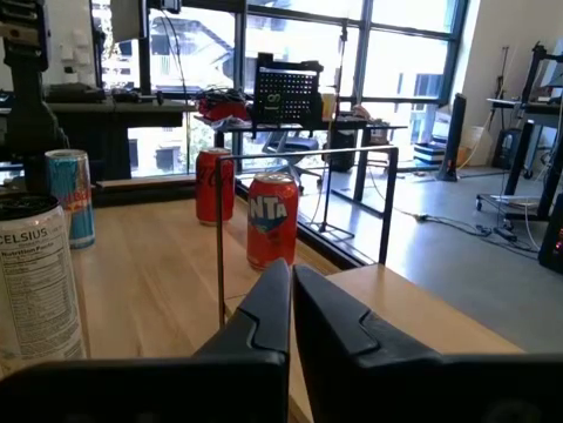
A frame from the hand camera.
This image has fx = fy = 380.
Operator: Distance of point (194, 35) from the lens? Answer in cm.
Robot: 350.7 cm.
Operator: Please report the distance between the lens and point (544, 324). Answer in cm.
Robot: 195.4 cm.
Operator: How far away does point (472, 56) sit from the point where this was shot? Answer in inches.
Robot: 188.5 in.
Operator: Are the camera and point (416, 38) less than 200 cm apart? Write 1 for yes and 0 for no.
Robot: 0
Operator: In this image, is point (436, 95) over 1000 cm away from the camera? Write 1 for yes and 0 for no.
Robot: 0
